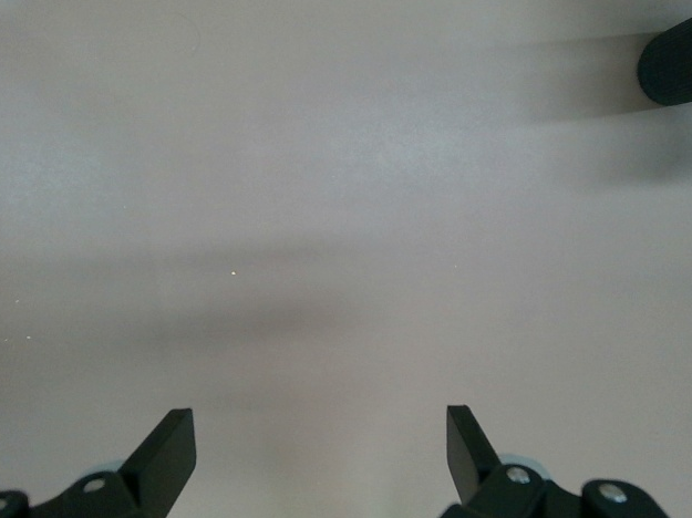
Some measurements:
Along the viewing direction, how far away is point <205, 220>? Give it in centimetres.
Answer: Its depth is about 59.1 cm.
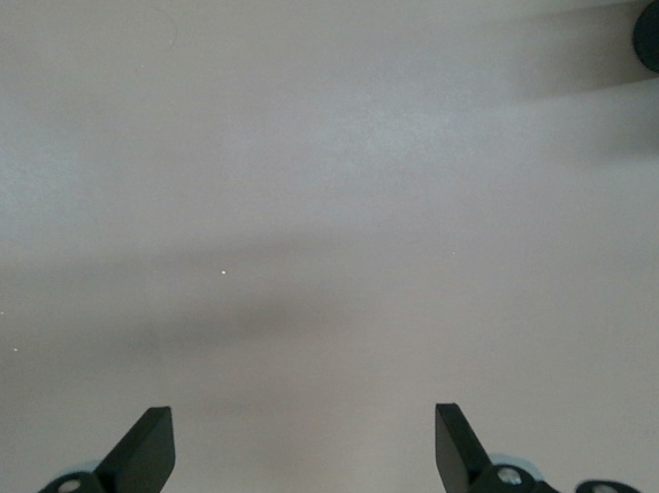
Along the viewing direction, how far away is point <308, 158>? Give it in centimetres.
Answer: Its depth is about 58.2 cm.
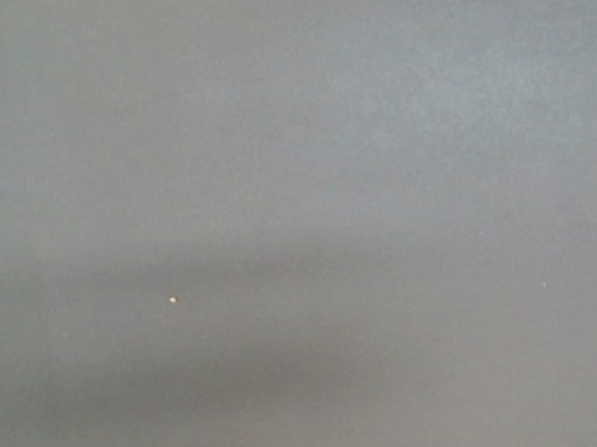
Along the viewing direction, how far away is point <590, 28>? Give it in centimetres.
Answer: Its depth is about 56.0 cm.
